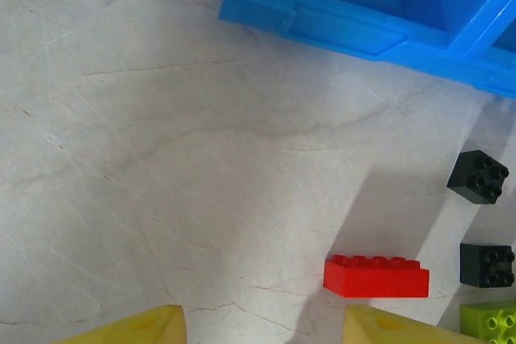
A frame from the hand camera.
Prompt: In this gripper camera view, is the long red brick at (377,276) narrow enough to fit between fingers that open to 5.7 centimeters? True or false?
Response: True.

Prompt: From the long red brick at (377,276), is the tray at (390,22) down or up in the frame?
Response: up

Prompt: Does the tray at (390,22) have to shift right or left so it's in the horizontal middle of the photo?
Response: left

